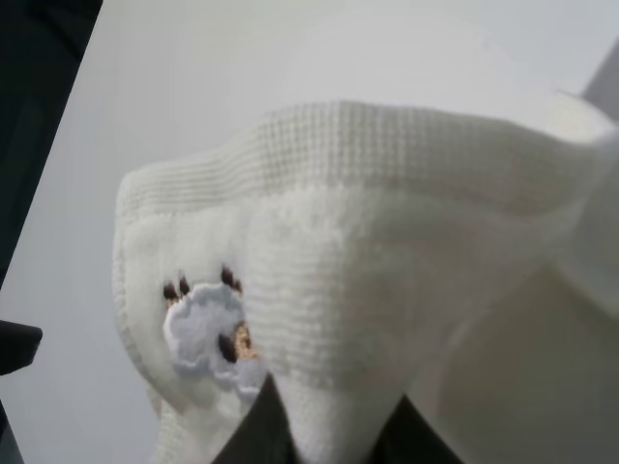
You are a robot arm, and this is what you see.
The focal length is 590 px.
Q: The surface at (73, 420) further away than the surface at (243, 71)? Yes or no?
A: yes
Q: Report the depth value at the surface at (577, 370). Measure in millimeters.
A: 200
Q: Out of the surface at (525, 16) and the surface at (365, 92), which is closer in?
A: surface at (525, 16)
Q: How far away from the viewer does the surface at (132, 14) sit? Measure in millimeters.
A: 415
